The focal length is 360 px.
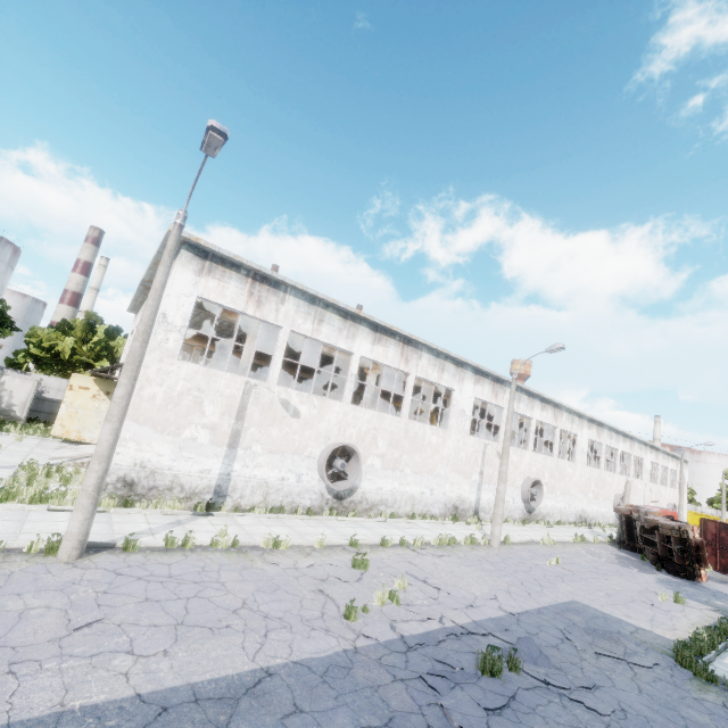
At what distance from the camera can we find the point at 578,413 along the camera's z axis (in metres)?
33.6

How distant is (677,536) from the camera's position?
19.8 meters

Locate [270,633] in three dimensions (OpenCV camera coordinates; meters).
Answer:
(-1.80, 5.16, 6.98)

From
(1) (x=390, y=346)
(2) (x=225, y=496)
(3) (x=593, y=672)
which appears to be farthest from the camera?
(1) (x=390, y=346)

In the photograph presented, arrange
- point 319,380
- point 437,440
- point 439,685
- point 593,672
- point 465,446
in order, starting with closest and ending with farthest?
1. point 439,685
2. point 593,672
3. point 437,440
4. point 465,446
5. point 319,380

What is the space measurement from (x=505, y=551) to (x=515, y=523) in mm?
9608

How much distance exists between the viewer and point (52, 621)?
19.9 ft

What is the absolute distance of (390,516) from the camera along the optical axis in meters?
19.3

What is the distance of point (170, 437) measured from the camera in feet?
44.3

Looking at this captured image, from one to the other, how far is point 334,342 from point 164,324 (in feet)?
24.6

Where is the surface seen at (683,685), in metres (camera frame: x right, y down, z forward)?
(7.16, 7.21, 8.17)

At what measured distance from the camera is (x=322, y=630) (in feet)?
24.4

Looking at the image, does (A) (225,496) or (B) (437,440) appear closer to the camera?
(A) (225,496)

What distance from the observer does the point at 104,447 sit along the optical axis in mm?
8641

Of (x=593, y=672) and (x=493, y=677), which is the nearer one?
(x=493, y=677)

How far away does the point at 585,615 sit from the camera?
11.2 meters

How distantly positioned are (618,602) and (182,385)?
17.9 m

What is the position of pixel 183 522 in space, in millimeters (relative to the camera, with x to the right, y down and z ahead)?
(-6083, 5354, 12281)

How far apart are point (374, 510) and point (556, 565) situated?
8.74 metres

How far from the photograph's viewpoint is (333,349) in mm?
21375

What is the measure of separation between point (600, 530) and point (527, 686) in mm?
32674

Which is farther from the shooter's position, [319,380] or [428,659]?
[319,380]

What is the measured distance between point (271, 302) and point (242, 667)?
509 inches
